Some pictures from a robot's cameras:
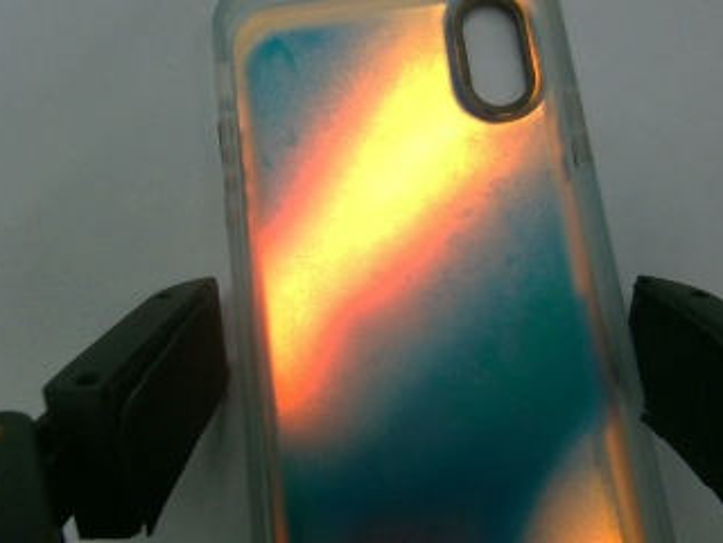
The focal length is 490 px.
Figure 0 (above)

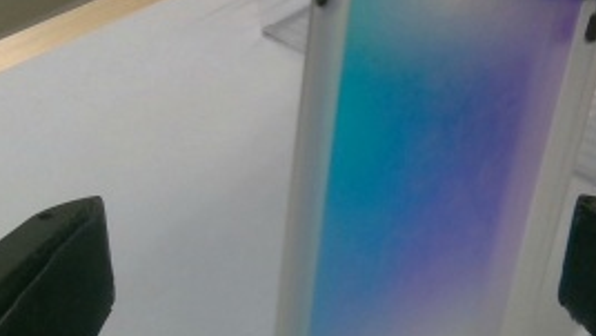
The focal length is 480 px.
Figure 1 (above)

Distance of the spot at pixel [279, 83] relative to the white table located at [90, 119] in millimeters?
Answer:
Roughly 118 millimeters.
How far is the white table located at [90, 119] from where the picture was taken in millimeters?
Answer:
It's roughly 292 millimeters from the lens.
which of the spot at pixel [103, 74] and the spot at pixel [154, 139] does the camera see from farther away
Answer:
The spot at pixel [103, 74] is more distant.
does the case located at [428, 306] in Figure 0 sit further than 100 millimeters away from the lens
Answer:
No.
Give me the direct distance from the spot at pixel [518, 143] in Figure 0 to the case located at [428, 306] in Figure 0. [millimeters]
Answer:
I'd say 37 millimeters.
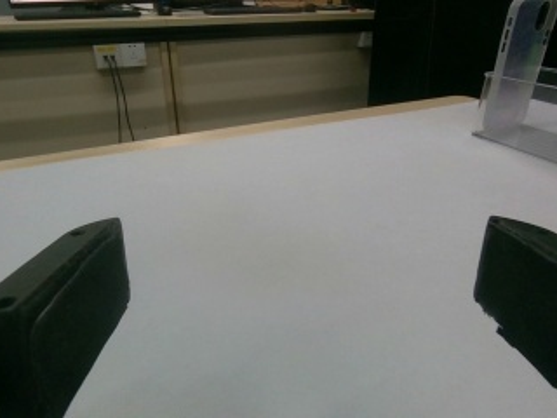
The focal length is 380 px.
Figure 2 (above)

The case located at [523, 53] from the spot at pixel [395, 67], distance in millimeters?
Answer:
Just about 1036 millimeters.
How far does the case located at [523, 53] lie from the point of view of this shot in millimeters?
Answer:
About 441 millimeters from the camera.
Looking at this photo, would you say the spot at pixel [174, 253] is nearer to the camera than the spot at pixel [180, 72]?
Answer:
Yes.
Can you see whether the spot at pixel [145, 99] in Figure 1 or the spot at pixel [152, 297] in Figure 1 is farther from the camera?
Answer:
The spot at pixel [145, 99] in Figure 1 lies farther out.
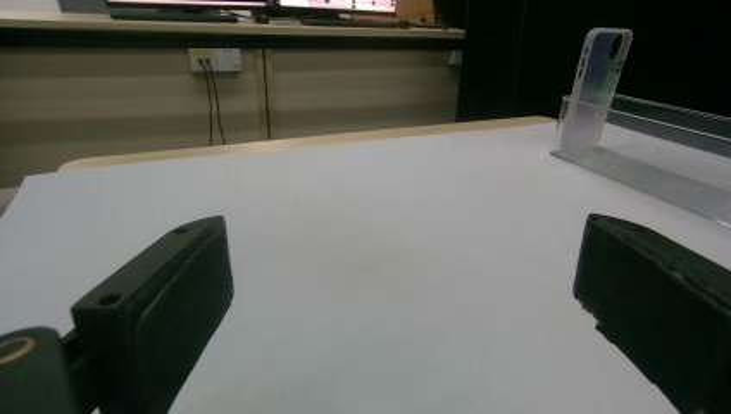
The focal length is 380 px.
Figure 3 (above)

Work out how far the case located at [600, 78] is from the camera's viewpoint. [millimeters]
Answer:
Roughly 455 millimeters.
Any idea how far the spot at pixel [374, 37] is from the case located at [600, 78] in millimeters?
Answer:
roughly 1109 millimeters
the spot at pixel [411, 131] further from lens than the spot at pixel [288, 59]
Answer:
No.
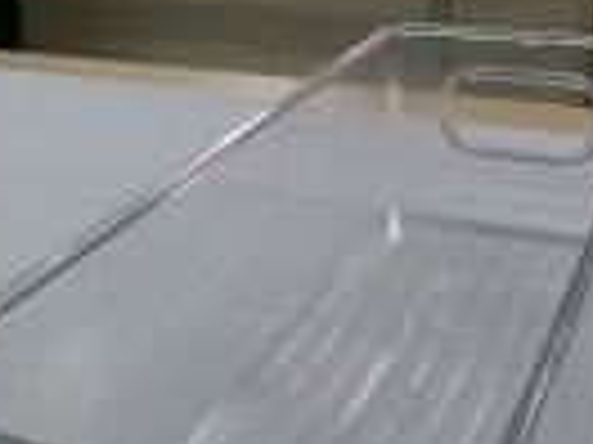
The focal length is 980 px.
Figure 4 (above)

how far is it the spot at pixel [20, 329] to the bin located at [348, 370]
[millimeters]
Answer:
Just about 129 millimeters.
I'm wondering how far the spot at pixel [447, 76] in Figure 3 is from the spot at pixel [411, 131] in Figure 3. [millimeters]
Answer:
About 1412 millimeters apart.
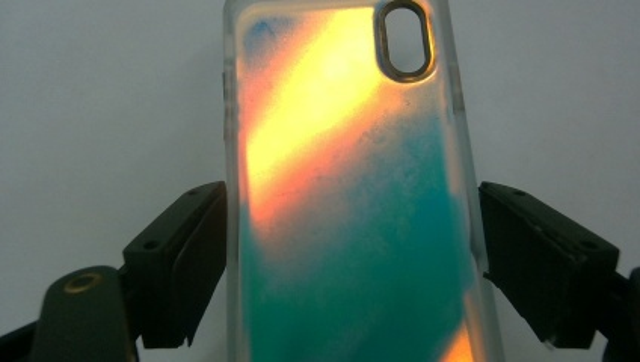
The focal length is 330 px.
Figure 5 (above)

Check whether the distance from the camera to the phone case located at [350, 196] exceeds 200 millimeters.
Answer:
No.
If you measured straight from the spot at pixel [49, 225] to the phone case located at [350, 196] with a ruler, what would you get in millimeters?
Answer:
roughly 130 millimeters
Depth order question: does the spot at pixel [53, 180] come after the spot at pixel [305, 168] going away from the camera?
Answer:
Yes.
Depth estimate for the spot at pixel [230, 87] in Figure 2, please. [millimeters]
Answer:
It's roughly 1579 millimeters from the lens.
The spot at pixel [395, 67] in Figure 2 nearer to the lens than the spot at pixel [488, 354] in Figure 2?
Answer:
No.
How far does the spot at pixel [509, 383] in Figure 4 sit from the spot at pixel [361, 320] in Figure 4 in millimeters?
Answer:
Straight line: 52 millimeters.
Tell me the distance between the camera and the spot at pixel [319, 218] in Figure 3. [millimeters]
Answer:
Estimated at 312 millimeters.
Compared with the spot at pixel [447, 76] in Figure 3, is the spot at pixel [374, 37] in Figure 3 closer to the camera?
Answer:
Yes.
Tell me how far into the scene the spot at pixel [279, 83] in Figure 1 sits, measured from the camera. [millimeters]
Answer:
It's 305 millimeters away.
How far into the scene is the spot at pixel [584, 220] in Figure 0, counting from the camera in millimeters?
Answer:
91 millimeters, roughly.
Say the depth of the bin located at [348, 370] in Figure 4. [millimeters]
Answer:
That's 288 millimeters.
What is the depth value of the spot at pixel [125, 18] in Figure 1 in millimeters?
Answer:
Close to 380 millimeters.
